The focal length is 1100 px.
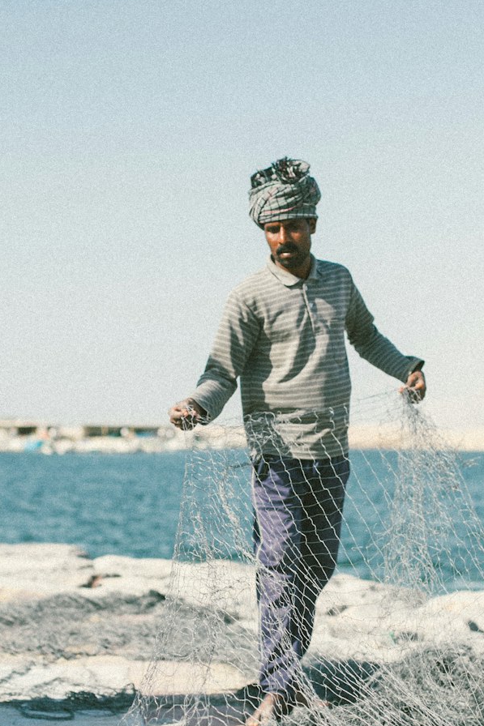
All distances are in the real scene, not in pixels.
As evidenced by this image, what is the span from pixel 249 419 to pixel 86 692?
4.03 ft

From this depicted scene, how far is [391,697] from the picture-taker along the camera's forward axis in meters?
3.19

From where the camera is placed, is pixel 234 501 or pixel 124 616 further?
pixel 124 616

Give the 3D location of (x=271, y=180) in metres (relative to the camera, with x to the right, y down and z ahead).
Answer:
(0.10, -0.60, 3.66)

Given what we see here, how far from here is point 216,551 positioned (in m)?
3.52

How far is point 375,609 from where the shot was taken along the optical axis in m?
5.72

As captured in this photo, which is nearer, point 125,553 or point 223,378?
point 223,378

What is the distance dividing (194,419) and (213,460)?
0.19 m

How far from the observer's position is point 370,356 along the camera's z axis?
158 inches

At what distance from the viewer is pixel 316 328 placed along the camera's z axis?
12.2 ft

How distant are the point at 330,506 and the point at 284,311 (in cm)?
67

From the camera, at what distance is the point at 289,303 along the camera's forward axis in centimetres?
368

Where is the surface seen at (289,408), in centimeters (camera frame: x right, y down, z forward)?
(16, 15, 369)

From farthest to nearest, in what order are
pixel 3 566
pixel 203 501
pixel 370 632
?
1. pixel 3 566
2. pixel 370 632
3. pixel 203 501

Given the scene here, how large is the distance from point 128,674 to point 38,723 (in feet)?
2.82

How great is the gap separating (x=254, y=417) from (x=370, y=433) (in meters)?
0.50

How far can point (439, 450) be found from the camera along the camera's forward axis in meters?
3.82

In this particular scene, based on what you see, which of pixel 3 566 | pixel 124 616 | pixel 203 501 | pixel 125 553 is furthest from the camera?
pixel 125 553

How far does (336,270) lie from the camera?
12.6 ft

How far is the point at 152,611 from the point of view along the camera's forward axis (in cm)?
584

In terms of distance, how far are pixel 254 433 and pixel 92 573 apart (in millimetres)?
4719

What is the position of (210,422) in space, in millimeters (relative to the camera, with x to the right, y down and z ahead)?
(-103, 194, 3561)

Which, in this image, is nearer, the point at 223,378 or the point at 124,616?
the point at 223,378
